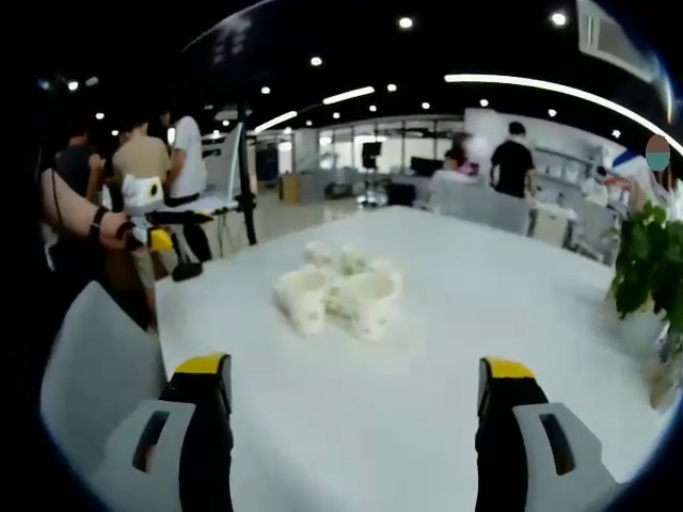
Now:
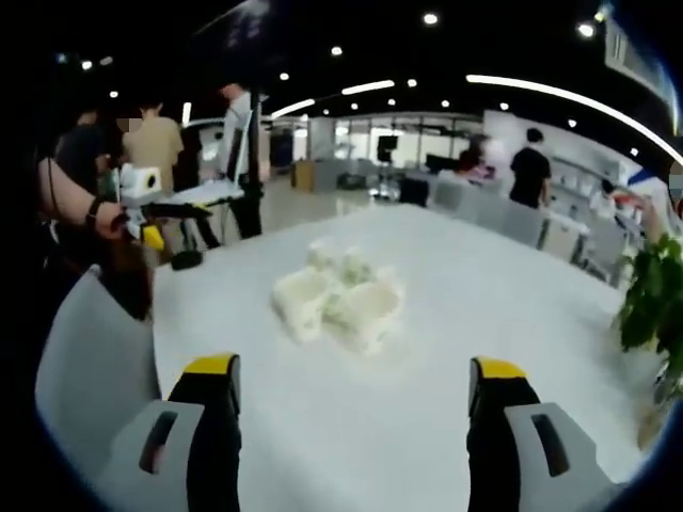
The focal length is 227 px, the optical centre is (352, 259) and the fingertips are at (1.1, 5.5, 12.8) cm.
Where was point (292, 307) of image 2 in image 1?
[297, 300]
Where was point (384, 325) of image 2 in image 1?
[383, 310]
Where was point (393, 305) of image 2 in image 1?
[390, 289]
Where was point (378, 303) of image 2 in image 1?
[376, 287]
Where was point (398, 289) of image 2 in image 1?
[394, 274]
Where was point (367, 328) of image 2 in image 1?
[367, 311]
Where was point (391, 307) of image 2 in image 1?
[388, 291]
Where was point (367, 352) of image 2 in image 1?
[369, 338]
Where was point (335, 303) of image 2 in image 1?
[336, 295]
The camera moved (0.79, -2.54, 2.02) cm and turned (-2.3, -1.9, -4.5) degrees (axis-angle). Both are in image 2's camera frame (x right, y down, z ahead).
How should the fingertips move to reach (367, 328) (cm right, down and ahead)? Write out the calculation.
Match in image 1: (367, 311)
Lens distortion: small
With the camera's turn undone = (367, 311) rotated by (2.3, 1.9, 4.5) degrees = (371, 303)
Parallax in y = 303 - 328 = -25 px
Pixels from centre = 303 - 259 = 44 px
Depth = (focal length * move down - pixels from centre * move ahead) / parallax = (227 * (-2.54) - 44 * 2.02) / (-25) = (-576.58 - 88.88) / (-25) = -665.46 / (-25) = 26.6 cm
Right of the camera ≈ 1.8 cm
Down from the camera ≈ 8.3 cm
Offset = (right, down, depth) - fingertips = (1.8, 8.3, 26.6) - (1.1, 5.5, 12.8) = (0.7, 2.8, 13.8) cm
Between the fingers? no
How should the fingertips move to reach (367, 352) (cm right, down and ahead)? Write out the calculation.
Match in image 1: (369, 338)
Lens distortion: too large to triangulate
Depth ≈ 30.6 cm
Right of the camera ≈ 2.1 cm
Down from the camera ≈ 13.4 cm
Offset = (right, down, depth) - fingertips = (2.1, 13.4, 30.6) - (1.1, 5.5, 12.8) = (1.0, 7.9, 17.8) cm
Between the fingers? no
